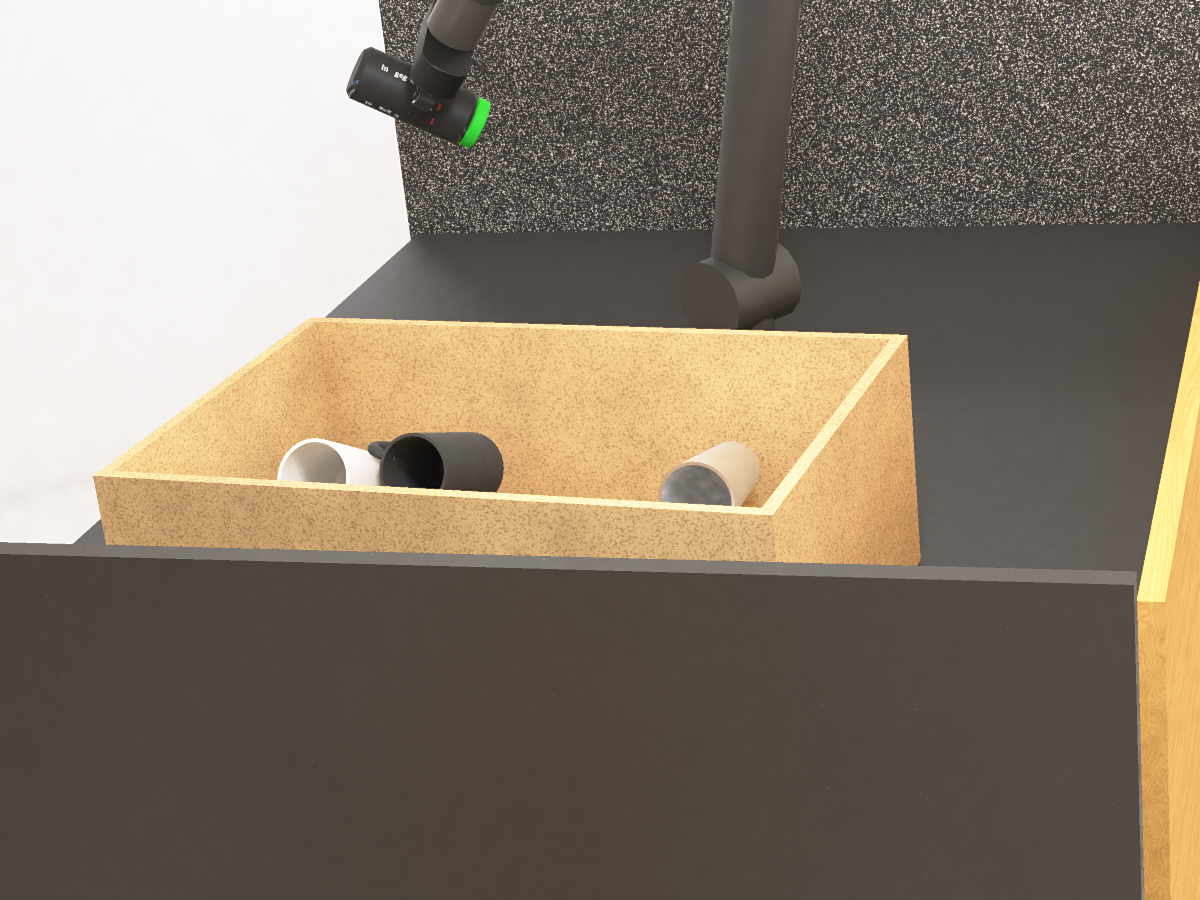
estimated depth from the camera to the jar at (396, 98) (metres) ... 2.76
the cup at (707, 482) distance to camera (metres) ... 2.28
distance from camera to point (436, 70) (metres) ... 2.68
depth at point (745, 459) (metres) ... 2.25
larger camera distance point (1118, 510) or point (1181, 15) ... point (1181, 15)
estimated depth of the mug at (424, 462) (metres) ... 2.30
